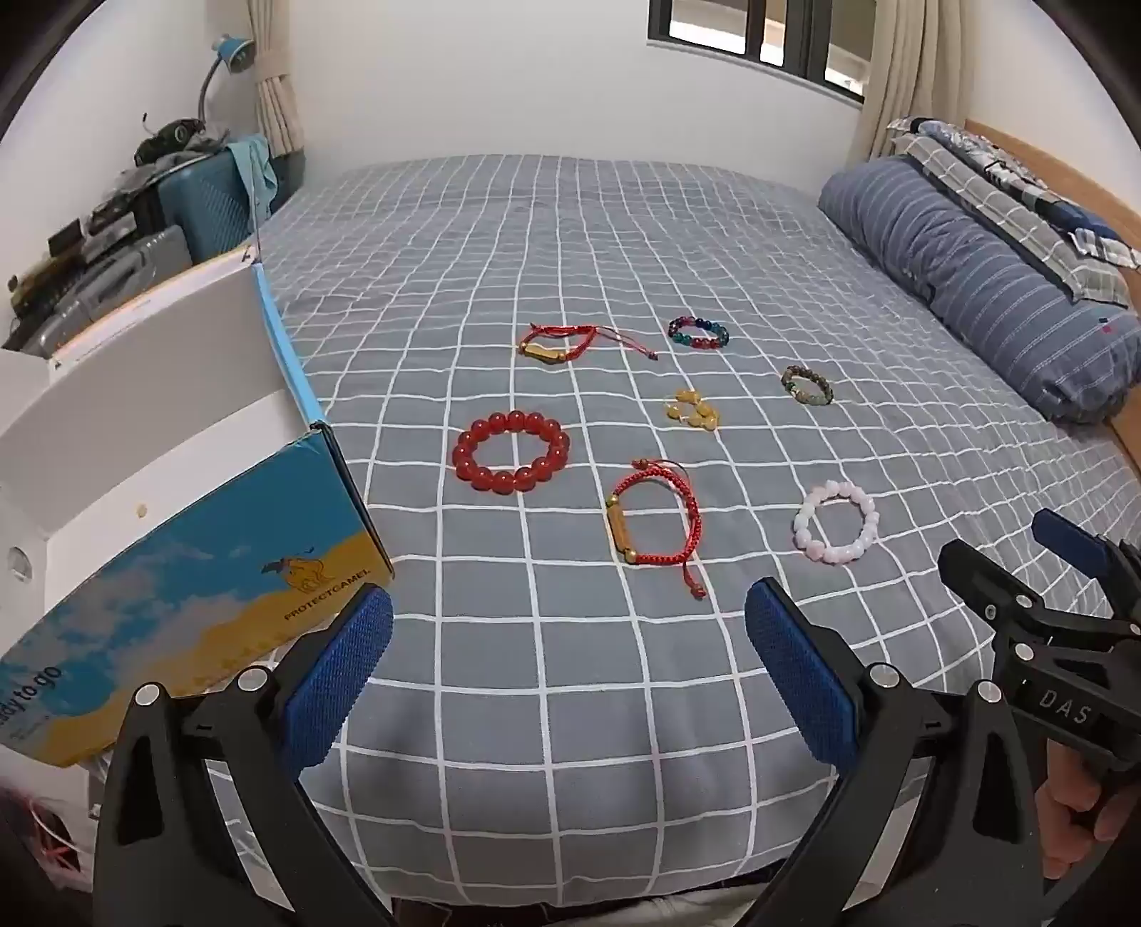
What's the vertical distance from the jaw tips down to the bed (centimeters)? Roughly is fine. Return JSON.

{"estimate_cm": 9}

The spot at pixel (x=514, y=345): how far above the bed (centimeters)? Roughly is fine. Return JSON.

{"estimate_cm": 0}

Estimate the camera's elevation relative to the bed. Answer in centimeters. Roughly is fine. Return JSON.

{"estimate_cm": 21}

